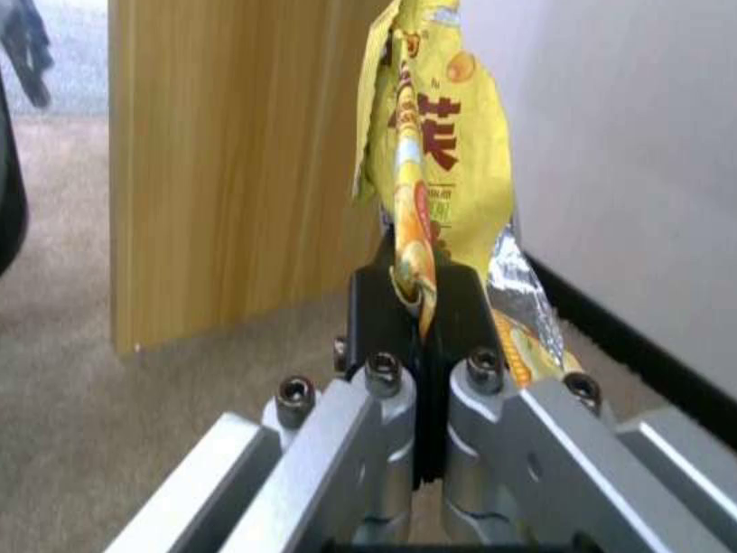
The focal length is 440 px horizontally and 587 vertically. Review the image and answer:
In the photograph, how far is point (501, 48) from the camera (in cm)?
84.6

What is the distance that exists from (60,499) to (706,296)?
83.6 centimetres

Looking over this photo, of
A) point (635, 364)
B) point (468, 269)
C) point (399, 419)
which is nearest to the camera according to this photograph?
point (399, 419)

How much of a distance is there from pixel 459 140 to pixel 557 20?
749mm

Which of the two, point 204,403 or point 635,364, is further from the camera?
point 635,364

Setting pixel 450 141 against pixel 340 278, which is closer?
pixel 450 141

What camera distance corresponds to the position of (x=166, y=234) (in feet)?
1.511

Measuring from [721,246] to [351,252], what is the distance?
1.800 ft

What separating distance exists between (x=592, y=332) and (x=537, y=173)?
23.8cm

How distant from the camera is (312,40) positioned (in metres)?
0.502

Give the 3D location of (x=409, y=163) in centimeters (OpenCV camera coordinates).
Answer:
(1.2, -2.6, 13.3)

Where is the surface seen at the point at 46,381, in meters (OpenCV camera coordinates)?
(-0.318, 0.078, 0.431)

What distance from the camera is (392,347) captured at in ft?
0.342

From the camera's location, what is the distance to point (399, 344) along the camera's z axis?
10.5 centimetres

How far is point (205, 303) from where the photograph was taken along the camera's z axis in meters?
0.523

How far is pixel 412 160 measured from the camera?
0.437ft

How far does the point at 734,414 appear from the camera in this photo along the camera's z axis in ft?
2.150

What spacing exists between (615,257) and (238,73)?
650 millimetres

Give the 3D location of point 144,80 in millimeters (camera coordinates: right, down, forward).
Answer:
(-209, -137, 403)

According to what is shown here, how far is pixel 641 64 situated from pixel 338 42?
49.5 centimetres

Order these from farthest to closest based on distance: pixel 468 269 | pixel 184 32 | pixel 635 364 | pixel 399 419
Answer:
pixel 635 364
pixel 184 32
pixel 468 269
pixel 399 419

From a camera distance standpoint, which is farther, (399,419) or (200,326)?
(200,326)

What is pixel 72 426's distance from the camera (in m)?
0.404
